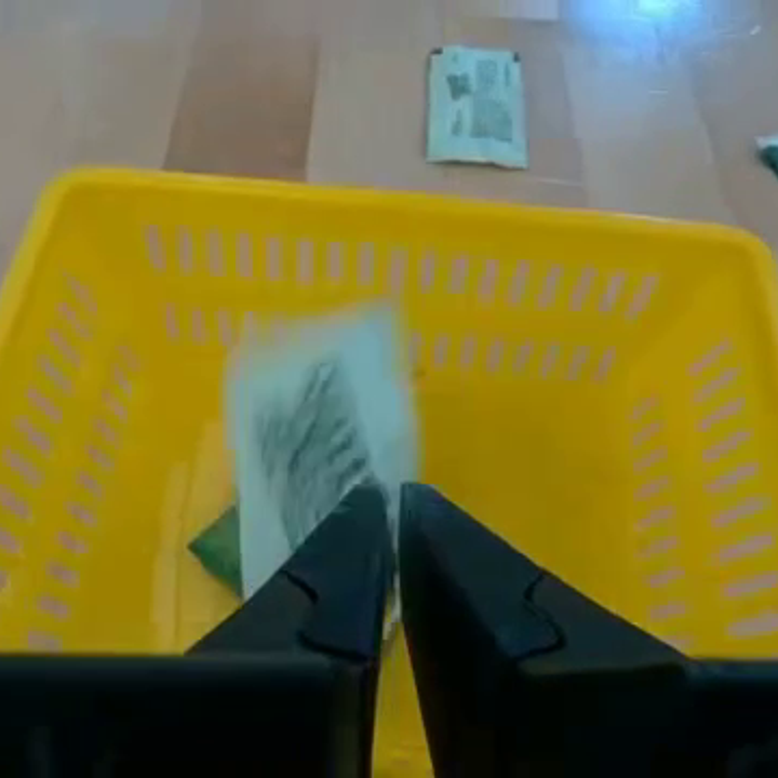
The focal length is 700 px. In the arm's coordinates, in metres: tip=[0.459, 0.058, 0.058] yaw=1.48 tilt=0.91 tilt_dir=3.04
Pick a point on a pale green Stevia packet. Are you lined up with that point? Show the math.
Pale green Stevia packet: pixel (474, 74)
Spot straight below the gripper: (372, 621)
Gap right in the image: about 0.043 m
Gap up in the image: about 0.196 m
Image right, in the arm's axes = (cos(yaw), sin(yaw)) = (cos(1.48), sin(1.48)) = (0.091, 0.996)
Image up, in the arm's axes = (-sin(yaw), cos(yaw)) = (-0.996, 0.091)
Move = gap right * image right + gap up * image up = 0.043 * (0.091, 0.996) + 0.196 * (-0.996, 0.091) = (-0.191, 0.061) m
Goal = tip + move = (0.459, 0.058) + (-0.191, 0.061) = (0.268, 0.119) m
Distance to move = sqrt((-0.191)^2 + 0.061^2) = 0.201 m
Lined up (within 0.02 m)? 0.201 >= 0.02, so no
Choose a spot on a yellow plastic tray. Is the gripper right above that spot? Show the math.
Yellow plastic tray: pixel (621, 439)
Spot straight below the gripper: (372, 621)
Gap right in the image: about 0.063 m
Gap up in the image: about 0.042 m
Image right, in the arm's axes = (cos(yaw), sin(yaw)) = (cos(1.48), sin(1.48)) = (0.091, 0.996)
Image up, in the arm's axes = (-sin(yaw), cos(yaw)) = (-0.996, 0.091)
Move = gap right * image right + gap up * image up = 0.063 * (0.091, 0.996) + 0.042 * (-0.996, 0.091) = (-0.036, 0.067) m
Goal = tip + move = (0.459, 0.058) + (-0.036, 0.067) = (0.423, 0.125) m
Distance to move = sqrt((-0.036)^2 + 0.067^2) = 0.076 m
Lined up (within 0.02 m)? 0.076 >= 0.02, so no
